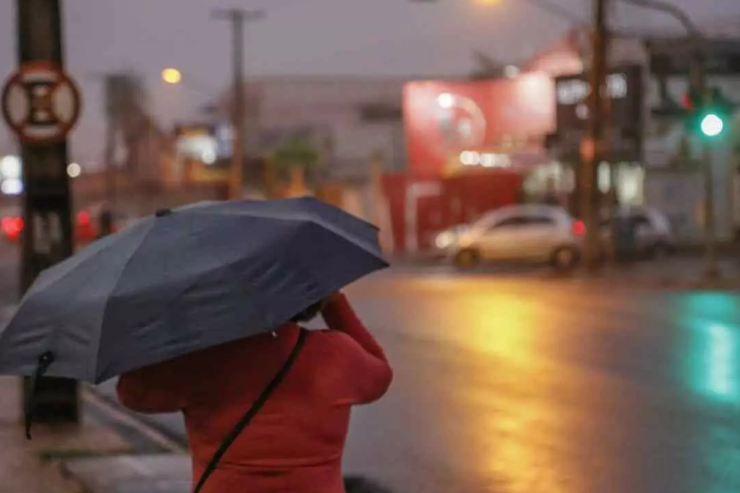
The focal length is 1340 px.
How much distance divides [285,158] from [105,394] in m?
46.7

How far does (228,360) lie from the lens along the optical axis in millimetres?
3647

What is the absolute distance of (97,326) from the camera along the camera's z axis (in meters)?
3.60

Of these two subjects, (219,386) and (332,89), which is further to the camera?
(332,89)

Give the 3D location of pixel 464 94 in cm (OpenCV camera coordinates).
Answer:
(348, -563, 4940)

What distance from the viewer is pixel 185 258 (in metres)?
3.70

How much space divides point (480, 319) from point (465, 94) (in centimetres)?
3055

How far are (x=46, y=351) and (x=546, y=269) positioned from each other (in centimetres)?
3170

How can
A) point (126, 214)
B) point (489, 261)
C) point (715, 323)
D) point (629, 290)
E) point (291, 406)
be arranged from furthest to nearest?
point (126, 214) > point (489, 261) > point (629, 290) > point (715, 323) > point (291, 406)

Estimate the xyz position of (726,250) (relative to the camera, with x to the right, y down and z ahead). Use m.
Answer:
(10.16, 0.11, 38.21)

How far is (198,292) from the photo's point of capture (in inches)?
141

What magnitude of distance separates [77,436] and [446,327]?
951 centimetres

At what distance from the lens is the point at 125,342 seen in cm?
356

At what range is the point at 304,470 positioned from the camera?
3.62 m

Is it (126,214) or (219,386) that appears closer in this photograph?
(219,386)

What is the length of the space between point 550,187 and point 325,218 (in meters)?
45.1

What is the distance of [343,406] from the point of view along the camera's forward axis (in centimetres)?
366

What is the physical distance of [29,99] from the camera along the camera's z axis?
959 cm

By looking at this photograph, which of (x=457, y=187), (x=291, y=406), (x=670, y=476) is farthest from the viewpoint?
(x=457, y=187)

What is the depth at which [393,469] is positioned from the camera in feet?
30.3

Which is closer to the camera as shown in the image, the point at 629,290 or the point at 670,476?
the point at 670,476

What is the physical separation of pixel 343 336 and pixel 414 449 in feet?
21.0

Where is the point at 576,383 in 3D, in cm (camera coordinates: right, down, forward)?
(199, 132, 1292)
